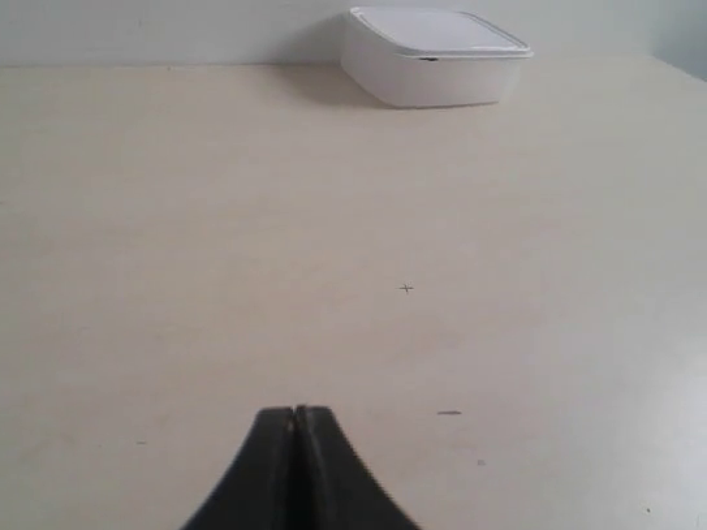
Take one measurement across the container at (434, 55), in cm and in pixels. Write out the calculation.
Physical size ≈ 19.3 cm
Edge pixels: (341, 56), (524, 60)
Size in pixels = √((524 - 341)² + (60 - 56)²) = 183 px
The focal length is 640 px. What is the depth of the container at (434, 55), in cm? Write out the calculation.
Distance from the camera = focal length × physical size / size in pixels = 640 × 19.3 / 183 = 67.5 cm
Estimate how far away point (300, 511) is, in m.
0.100
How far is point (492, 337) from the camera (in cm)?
40.4
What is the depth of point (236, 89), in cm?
64.4
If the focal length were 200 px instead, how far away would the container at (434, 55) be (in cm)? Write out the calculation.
Distance from the camera = focal length × physical size / size in pixels = 200 × 19.3 / 183 = 21.1 cm
